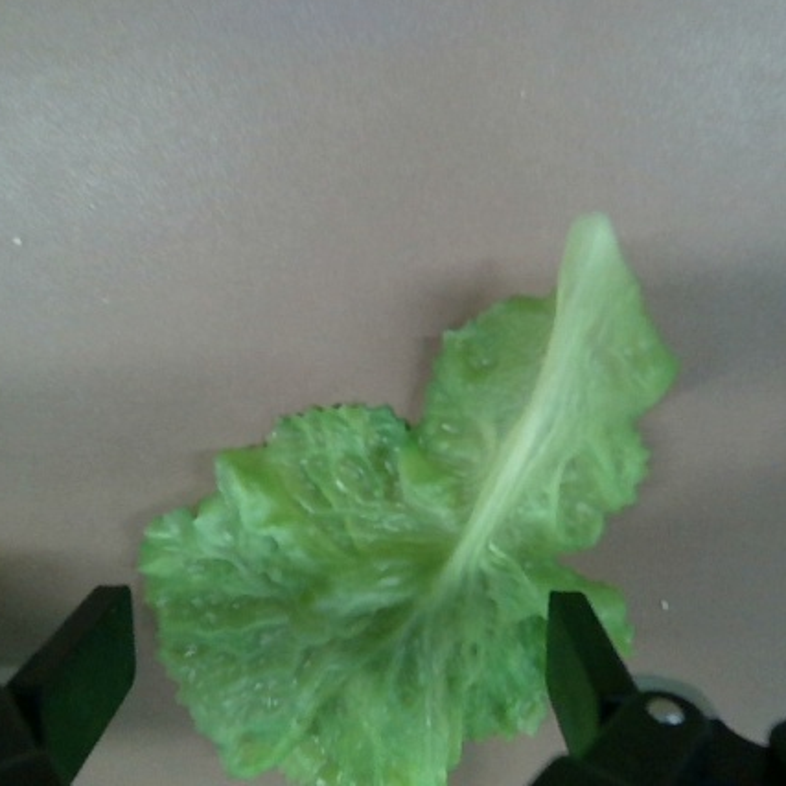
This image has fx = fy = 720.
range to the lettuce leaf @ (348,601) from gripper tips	6 millimetres
